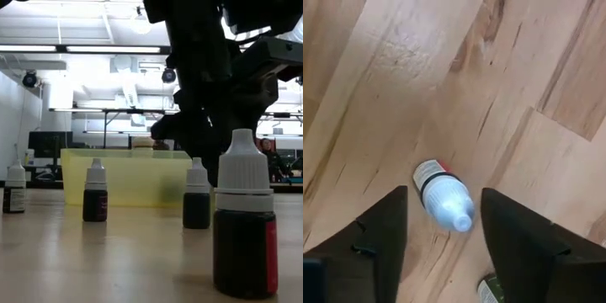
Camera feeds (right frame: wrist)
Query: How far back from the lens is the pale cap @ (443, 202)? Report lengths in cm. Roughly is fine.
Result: 10
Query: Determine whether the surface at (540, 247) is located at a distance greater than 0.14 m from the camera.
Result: no
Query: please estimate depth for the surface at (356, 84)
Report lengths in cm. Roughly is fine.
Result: 11
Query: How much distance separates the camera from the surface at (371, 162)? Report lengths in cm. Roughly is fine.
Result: 12
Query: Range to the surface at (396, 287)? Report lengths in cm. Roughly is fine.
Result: 9
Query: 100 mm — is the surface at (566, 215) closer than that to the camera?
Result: no
